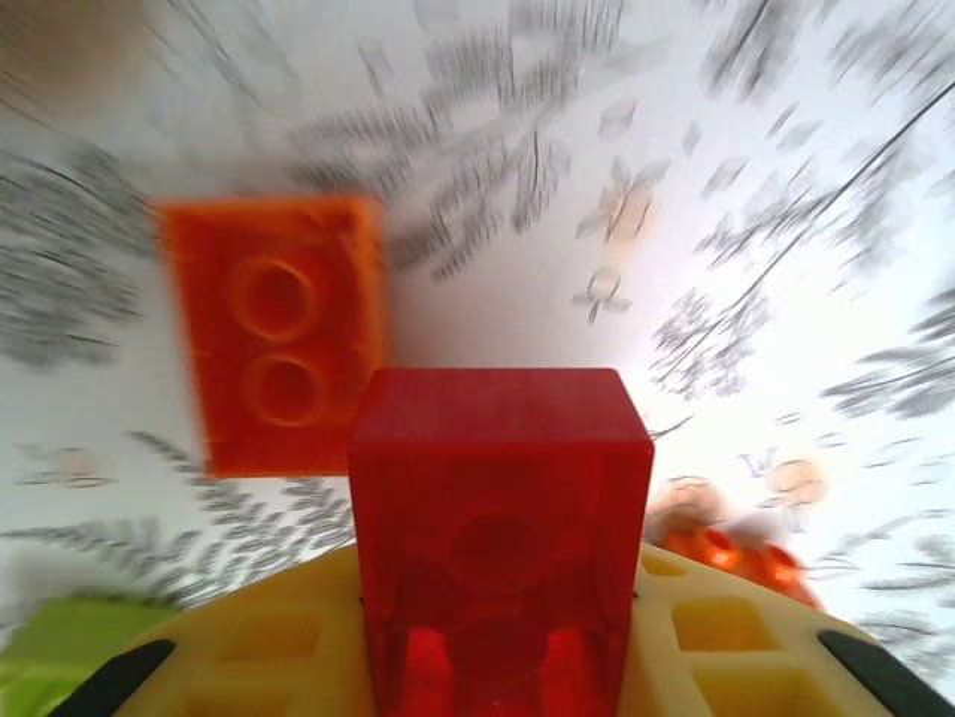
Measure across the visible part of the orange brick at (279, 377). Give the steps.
Real size ≈ 4.8 cm
Endpoints: (269, 199), (285, 475)
Size in the image = √((285 − 269)² + (475 − 199)²) = 276 px
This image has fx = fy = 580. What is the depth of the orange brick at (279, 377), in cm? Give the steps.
Depth = focal length × real size / size in the image = 580 × 4.8 / 276 = 10.1 cm
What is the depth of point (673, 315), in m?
0.118
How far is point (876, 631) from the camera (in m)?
0.148
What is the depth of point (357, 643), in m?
0.062
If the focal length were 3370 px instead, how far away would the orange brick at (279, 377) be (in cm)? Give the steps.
Depth = focal length × real size / size in the image = 3370 × 4.8 / 276 = 58.6 cm
